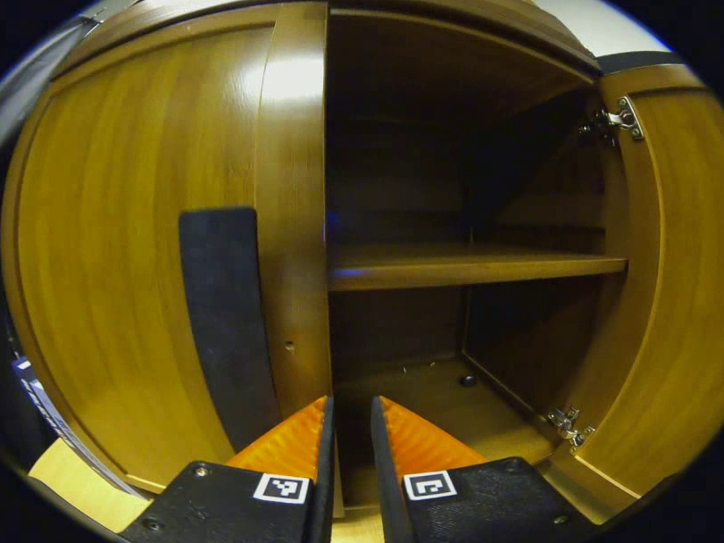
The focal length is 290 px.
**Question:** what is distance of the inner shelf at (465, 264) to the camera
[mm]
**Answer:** About 143 mm.

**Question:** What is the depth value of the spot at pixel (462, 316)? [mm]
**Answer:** About 546 mm.

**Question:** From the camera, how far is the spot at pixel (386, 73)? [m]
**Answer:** About 0.226 m.

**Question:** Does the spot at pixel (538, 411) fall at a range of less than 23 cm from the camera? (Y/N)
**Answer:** N.

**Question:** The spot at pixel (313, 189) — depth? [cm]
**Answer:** About 11.7 cm.

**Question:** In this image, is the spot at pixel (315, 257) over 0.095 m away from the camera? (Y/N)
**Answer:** Y.

